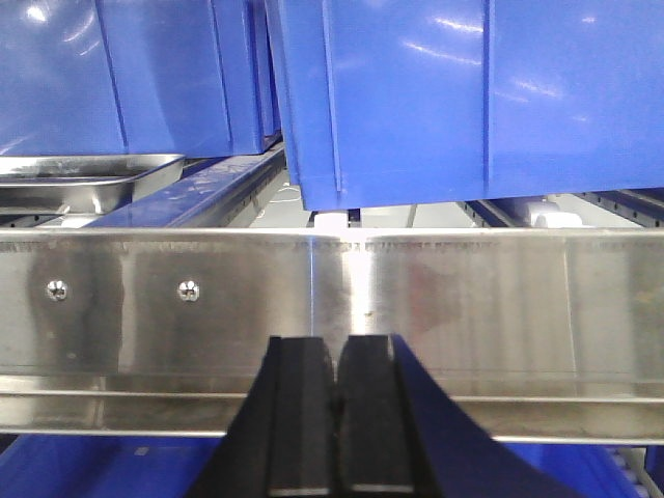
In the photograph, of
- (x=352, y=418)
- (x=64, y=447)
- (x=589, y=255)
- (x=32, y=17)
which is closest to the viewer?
(x=352, y=418)

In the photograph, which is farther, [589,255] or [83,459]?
[83,459]

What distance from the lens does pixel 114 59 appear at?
0.49 meters

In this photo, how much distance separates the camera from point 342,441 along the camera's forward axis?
0.277 feet

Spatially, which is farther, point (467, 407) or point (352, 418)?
point (467, 407)

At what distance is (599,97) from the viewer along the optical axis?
0.32 m

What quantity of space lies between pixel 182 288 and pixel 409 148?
0.575 feet

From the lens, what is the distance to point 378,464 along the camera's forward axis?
0.08 m

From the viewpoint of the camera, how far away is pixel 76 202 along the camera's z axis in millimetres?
449

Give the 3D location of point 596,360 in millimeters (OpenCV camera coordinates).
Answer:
(114, 56, 223)

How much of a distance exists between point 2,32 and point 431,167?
1.401 feet

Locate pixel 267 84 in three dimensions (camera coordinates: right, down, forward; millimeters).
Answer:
(-72, -167, 580)

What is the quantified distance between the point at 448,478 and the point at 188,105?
1.578ft

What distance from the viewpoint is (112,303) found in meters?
0.23

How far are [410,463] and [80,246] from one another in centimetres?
18.8

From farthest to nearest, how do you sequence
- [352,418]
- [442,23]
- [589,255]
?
[442,23] → [589,255] → [352,418]

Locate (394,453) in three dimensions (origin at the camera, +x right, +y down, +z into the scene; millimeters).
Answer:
(10, 35, 81)

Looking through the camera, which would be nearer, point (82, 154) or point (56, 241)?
point (56, 241)

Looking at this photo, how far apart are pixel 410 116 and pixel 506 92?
6.0cm

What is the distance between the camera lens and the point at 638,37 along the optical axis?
0.32m

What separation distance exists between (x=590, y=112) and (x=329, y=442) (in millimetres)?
311

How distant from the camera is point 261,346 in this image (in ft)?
0.74

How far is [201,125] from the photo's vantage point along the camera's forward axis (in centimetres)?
50.2
